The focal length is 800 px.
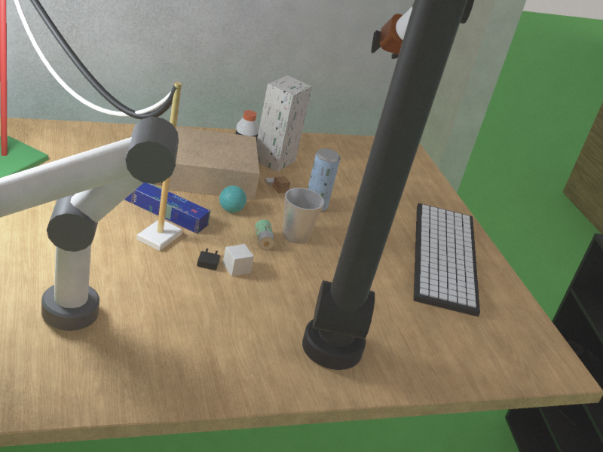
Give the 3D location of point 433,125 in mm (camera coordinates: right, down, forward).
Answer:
(493, -375, 2988)

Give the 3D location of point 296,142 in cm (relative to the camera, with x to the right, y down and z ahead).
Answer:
(-1.1, -19.7, 187.8)

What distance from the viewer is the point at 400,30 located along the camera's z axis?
1526 millimetres

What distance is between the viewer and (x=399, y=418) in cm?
261.2

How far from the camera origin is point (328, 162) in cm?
168.1

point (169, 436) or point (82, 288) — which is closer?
point (82, 288)

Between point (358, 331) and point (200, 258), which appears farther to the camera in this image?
point (200, 258)

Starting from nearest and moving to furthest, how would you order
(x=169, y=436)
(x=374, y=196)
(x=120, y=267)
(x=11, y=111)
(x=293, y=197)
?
(x=374, y=196)
(x=120, y=267)
(x=293, y=197)
(x=11, y=111)
(x=169, y=436)

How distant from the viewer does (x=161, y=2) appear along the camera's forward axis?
74.91 inches

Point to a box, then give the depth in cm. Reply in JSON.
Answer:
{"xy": [282, 122], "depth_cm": 179.7}

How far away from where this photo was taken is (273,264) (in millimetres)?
1564

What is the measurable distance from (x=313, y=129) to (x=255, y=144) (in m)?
0.44

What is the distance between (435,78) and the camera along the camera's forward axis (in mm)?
1043

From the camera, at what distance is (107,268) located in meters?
1.46

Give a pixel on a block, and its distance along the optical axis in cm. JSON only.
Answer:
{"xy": [281, 184], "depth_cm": 177.4}

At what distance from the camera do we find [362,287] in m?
1.27

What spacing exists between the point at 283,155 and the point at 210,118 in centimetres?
35.4

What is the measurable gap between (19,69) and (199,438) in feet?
3.84

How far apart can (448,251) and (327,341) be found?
1.498 feet
